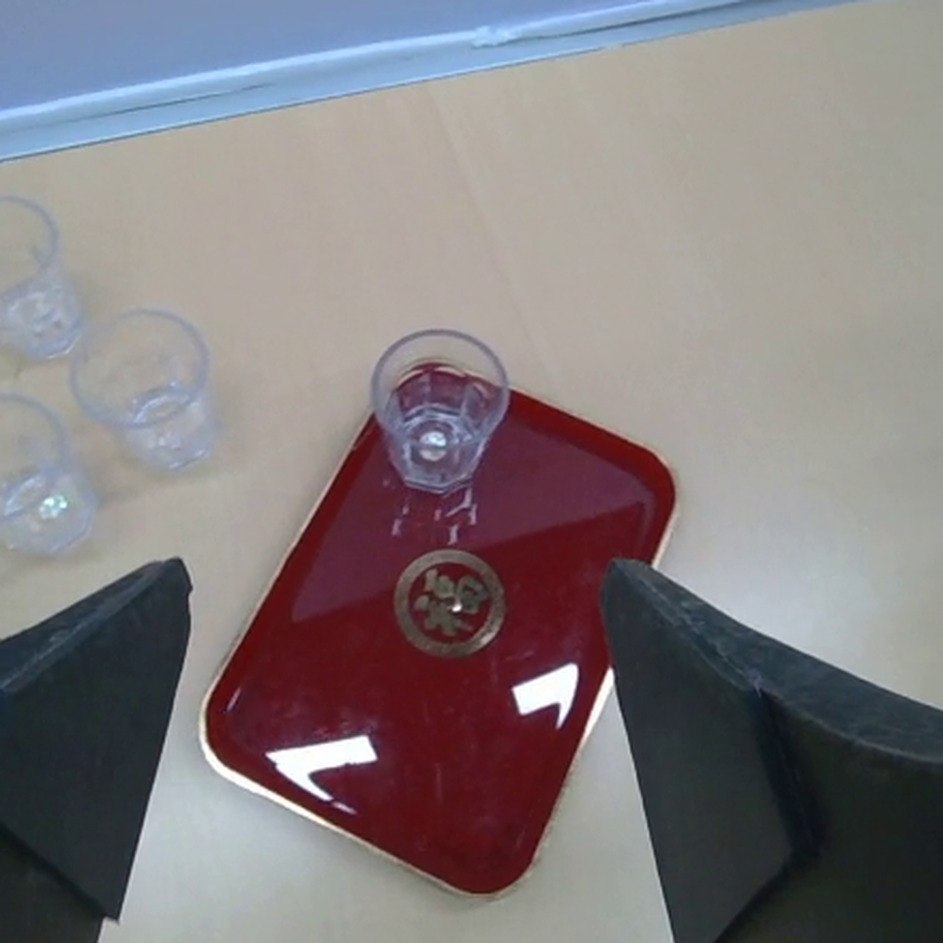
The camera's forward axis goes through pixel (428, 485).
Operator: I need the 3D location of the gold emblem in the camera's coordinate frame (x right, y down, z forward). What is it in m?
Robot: (0.010, 0.053, 0.421)
